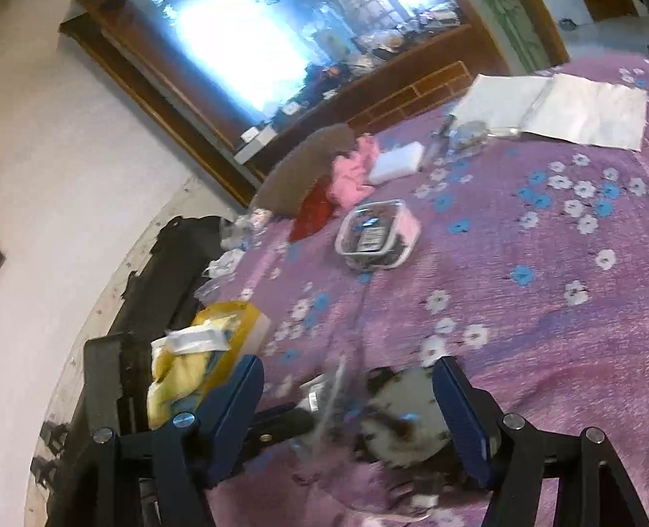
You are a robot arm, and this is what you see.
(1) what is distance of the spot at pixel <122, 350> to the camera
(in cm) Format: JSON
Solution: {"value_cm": 15.4}
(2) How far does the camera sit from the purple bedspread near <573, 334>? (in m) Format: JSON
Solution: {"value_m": 0.140}
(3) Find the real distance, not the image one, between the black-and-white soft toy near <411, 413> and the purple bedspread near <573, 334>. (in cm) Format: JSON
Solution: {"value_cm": 11.9}
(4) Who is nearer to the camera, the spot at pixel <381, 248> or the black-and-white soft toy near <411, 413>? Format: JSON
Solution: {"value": "black-and-white soft toy near <411, 413>"}
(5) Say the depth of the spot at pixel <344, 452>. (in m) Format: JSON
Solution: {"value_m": 0.196}
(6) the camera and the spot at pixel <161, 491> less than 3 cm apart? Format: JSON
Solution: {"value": false}
